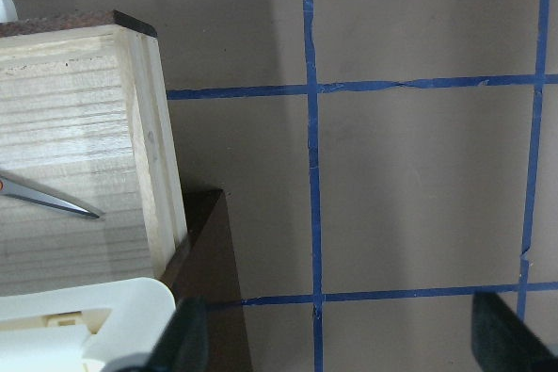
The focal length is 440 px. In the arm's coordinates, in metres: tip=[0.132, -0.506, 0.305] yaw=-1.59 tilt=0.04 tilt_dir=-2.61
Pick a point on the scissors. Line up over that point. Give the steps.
Scissors: pixel (11, 188)
Where the gripper would land: (308, 157)
Gap right in the picture ≈ -0.236 m
Gap up in the picture ≈ 0.002 m
Picture right, in the arm's axes = (cos(yaw), sin(yaw)) = (cos(-1.59), sin(-1.59)) = (-0.019, -1.000)
Picture up, in the arm's axes = (-sin(yaw), cos(yaw)) = (1.000, -0.019)
Move = gap right × picture right + gap up × picture up = -0.236 × (-0.019, -1.000) + 0.002 × (1.000, -0.019) = (0.006, 0.236) m
Target = tip + move = (0.132, -0.506) + (0.006, 0.236) = (0.138, -0.270) m
Length of the move = √(0.006² + 0.236²) = 0.236 m
Already lined up (within 0.02 m)? 0.236 ≥ 0.02, so no
